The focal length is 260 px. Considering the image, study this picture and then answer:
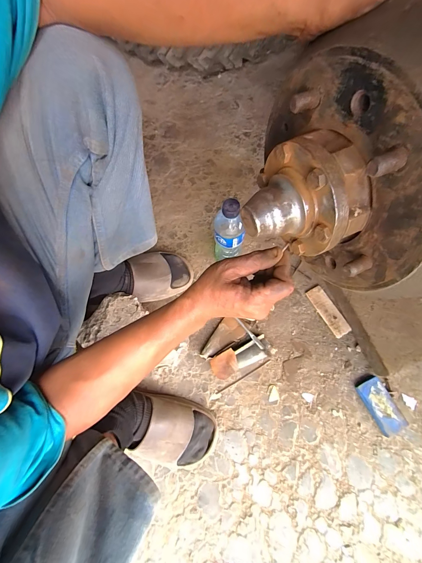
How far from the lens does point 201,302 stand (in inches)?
12.36

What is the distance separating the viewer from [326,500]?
498 mm

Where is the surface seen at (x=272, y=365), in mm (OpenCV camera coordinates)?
(141, 194, 599)

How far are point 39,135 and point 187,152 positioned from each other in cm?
58.4

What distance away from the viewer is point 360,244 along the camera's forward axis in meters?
0.25

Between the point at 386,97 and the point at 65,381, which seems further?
the point at 65,381

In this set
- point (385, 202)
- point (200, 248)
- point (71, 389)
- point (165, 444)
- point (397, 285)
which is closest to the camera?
point (385, 202)

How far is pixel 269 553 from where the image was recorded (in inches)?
18.70

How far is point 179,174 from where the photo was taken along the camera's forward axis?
77.9 centimetres

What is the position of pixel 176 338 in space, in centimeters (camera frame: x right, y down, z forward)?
(-4.4, 7.1, 32.7)

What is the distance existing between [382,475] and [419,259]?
53.1cm

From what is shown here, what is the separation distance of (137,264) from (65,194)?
0.978 ft

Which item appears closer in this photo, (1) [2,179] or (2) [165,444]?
(1) [2,179]

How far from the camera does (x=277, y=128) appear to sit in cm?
29.5

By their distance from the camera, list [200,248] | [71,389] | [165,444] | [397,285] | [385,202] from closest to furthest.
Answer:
[385,202] → [397,285] → [71,389] → [165,444] → [200,248]

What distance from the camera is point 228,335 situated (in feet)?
1.99

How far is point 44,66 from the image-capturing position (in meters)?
0.25

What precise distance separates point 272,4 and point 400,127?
0.14m

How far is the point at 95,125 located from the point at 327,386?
635mm

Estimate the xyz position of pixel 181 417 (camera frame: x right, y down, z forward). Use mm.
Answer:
(-59, 270, 515)

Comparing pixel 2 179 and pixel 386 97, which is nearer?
pixel 386 97

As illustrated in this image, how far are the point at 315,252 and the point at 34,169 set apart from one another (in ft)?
1.07

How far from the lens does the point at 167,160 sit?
31.14 inches
